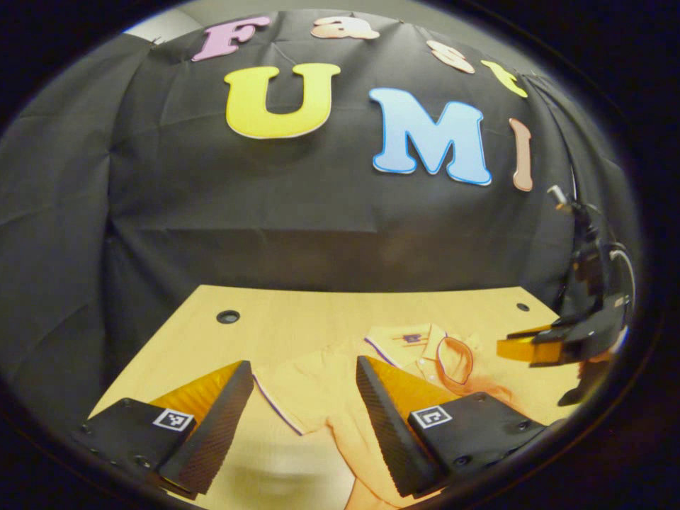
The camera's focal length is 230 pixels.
Q: Give the depth of the surface at (383,188) relative to the camera.
Options: 0.593 m | 0.394 m
A: 0.593 m
Q: Tell me how far it is between the surface at (486,285) and the surface at (155,307).
Options: 1.815 m | 0.652 m | 1.290 m | 0.918 m
A: 1.290 m
Q: What is the distance between the surface at (347,208) and the surface at (383,188), measured point to point?
Options: 0.294 m | 0.121 m | 0.189 m | 0.078 m
A: 0.121 m
Q: Tell me how far it is between the surface at (166,273) and the surface at (209,199).
Options: 0.349 m | 0.693 m | 0.175 m | 1.380 m
A: 0.349 m
Q: Which of these is closer to the viewer: the surface at (486,285) or the surface at (409,409)?
Options: the surface at (486,285) | the surface at (409,409)
A: the surface at (409,409)
Q: Tell me: the surface at (209,199) or the surface at (155,307), which is nearer the camera?
Options: the surface at (209,199) | the surface at (155,307)
A: the surface at (209,199)
Q: What's the distance to the surface at (166,273) from the camera position?
Options: 0.400 m | 0.614 m
A: 0.614 m
